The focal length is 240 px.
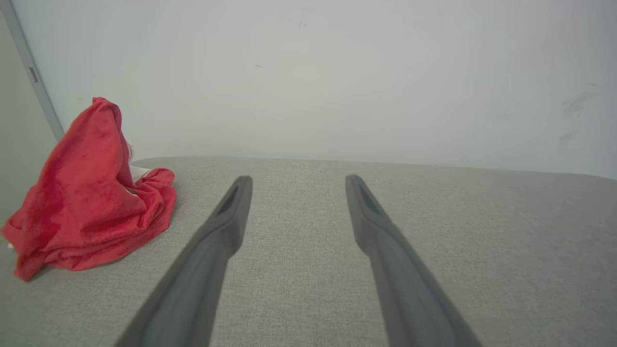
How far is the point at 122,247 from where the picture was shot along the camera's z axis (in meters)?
0.24

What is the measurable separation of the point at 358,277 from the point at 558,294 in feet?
0.66

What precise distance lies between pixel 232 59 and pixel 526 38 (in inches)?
27.72

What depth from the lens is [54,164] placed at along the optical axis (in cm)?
23.1

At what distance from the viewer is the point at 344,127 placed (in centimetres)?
63.8

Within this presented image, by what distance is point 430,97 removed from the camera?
595 mm

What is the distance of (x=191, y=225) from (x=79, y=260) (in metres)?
0.11

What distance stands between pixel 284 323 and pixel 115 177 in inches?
8.65

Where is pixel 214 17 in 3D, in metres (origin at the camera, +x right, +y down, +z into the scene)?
(-0.211, -0.342, 0.530)

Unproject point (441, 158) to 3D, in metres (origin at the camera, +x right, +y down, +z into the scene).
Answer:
(0.388, -0.021, 0.671)

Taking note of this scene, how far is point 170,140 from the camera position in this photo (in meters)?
0.67

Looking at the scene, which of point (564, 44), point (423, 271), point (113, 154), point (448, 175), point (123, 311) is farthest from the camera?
point (564, 44)

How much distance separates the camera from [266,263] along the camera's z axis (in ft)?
0.80

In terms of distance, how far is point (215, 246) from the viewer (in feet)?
0.24

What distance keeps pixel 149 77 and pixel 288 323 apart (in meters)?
0.66

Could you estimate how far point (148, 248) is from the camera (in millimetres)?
258

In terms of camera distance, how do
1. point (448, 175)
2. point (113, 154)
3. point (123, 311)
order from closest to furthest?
point (123, 311), point (113, 154), point (448, 175)

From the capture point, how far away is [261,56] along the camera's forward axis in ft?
1.86

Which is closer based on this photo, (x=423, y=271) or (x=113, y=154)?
(x=423, y=271)

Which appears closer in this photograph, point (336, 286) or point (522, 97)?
point (336, 286)

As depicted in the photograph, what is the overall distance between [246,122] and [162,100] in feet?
0.75

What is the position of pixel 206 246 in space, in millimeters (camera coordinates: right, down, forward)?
(-30, 24, 70)

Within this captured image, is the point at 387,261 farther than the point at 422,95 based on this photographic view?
No
